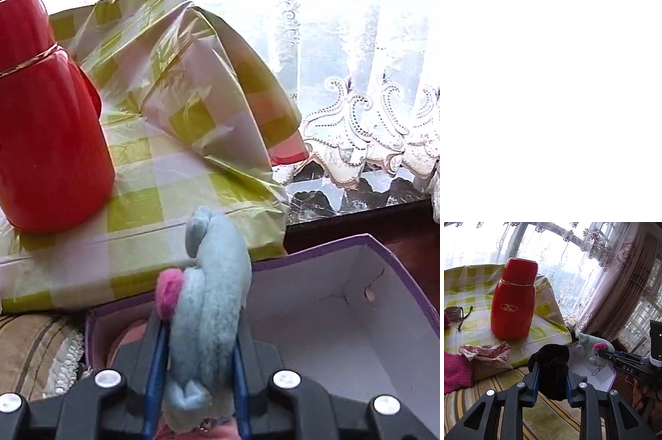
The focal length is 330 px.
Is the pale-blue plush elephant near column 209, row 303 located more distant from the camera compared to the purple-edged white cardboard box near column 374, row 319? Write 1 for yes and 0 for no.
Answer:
0
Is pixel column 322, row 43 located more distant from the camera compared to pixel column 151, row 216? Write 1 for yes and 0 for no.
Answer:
1
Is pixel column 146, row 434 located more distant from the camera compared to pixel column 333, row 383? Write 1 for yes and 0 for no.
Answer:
0
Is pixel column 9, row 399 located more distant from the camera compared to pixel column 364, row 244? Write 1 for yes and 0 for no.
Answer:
0
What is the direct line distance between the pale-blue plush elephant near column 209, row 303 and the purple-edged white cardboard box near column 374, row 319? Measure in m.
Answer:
Close to 0.324 m.
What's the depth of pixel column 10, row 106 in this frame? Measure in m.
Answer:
0.219 m.
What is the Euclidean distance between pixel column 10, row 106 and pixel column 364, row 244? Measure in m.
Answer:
Somewhere around 0.361 m.
